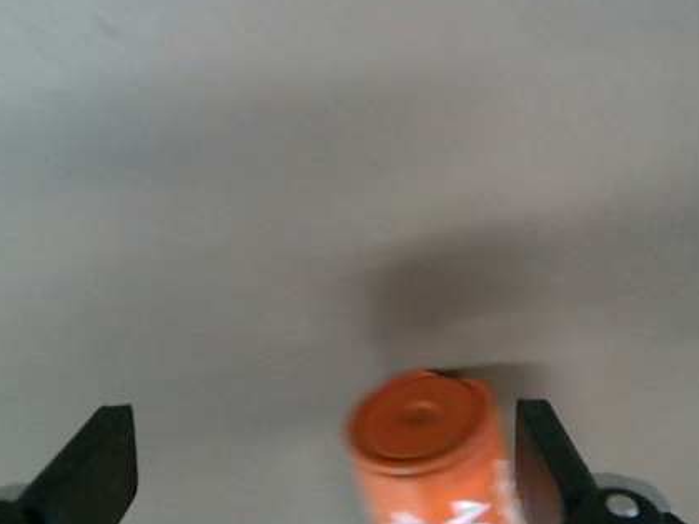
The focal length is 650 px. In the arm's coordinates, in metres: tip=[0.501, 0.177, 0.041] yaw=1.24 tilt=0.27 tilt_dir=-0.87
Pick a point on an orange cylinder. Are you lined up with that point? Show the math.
Orange cylinder: pixel (436, 468)
Going straight down, the gripper lands at: (357, 321)
Offset right in the picture ≈ 0.028 m
Offset up in the picture ≈ -0.023 m
Picture right, in the arm's axes = (cos(yaw), sin(yaw)) = (cos(1.24), sin(1.24)) = (0.325, 0.946)
Picture up, in the arm's axes = (-sin(yaw), cos(yaw)) = (-0.946, 0.325)
Move = offset right × picture right + offset up × picture up = 0.028 × (0.325, 0.946) + (-0.023) × (-0.946, 0.325) = (0.031, 0.019) m
New position = tip + move = (0.501, 0.177) + (0.031, 0.019) = (0.532, 0.196) m
Length of the move = √(0.031² + 0.019²) = 0.036 m
Lined up (within 0.02 m)? 0.036 ≥ 0.02, so no
